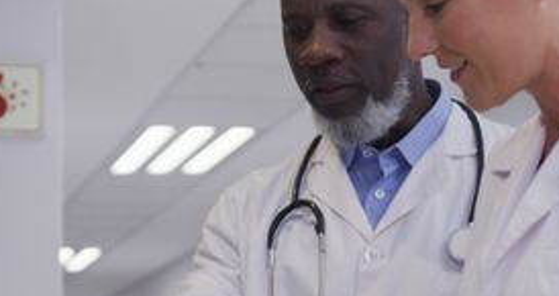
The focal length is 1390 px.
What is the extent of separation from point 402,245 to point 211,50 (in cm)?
367

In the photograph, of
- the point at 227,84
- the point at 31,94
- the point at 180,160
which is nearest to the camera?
the point at 31,94

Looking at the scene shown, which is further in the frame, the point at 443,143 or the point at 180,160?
the point at 180,160

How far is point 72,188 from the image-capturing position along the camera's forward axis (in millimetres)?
8332

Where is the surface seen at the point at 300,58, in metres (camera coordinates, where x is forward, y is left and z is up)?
(1.85, -0.03, 0.12)

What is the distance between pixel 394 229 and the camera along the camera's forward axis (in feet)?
5.64

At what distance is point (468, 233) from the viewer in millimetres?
1589

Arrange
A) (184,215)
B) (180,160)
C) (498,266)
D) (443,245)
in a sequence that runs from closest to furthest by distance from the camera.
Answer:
(498,266) < (443,245) < (180,160) < (184,215)

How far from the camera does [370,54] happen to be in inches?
72.8

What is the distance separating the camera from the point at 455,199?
5.63ft

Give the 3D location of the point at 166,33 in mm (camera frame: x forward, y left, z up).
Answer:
(5022, 406, 409)

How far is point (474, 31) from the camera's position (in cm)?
124

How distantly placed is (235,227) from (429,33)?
63 cm

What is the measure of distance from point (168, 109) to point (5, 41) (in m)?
2.52

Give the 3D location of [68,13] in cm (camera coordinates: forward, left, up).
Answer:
(477, 72, 46)

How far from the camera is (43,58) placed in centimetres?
378

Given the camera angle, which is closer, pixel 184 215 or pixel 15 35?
pixel 15 35

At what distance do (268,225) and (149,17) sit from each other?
3.10 meters

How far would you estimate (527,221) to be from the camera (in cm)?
119

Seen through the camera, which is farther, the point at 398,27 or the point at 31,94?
the point at 31,94

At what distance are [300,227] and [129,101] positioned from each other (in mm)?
4417

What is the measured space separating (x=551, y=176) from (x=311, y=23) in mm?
726

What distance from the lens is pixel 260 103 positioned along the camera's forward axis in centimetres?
618
